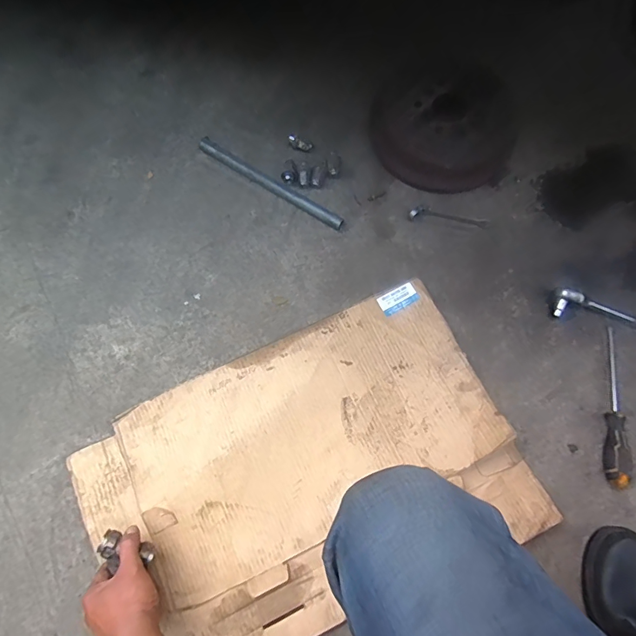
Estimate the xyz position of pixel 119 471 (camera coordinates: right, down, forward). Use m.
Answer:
(-0.300, 0.232, 0.625)

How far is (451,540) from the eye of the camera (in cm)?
30.2

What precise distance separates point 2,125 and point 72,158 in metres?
0.179

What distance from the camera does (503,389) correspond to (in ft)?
2.193

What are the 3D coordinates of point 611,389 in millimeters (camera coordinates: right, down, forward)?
(478, 116, 673)

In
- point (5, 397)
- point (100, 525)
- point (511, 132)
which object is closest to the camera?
point (100, 525)

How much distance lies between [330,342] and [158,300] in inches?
12.17

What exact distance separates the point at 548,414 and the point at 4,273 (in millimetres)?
955

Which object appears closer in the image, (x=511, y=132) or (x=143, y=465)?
(x=143, y=465)

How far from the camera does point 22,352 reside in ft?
2.275

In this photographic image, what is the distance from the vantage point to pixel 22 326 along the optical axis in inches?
27.83

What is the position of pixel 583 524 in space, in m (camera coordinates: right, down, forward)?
(0.388, 0.302, 0.604)

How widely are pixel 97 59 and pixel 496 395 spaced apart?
1.046m

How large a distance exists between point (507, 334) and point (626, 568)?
0.354 meters

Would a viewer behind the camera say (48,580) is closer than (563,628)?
No

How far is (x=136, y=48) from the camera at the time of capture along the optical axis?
2.939 ft

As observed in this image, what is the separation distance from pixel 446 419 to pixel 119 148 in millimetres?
783

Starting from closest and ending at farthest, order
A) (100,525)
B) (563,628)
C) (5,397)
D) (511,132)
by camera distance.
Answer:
(563,628)
(100,525)
(5,397)
(511,132)

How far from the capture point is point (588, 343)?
2.260ft

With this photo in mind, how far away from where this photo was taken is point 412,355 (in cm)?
67.1

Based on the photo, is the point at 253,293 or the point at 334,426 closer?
the point at 334,426

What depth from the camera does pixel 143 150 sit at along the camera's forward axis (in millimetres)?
809

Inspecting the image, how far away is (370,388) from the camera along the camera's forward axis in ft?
2.153
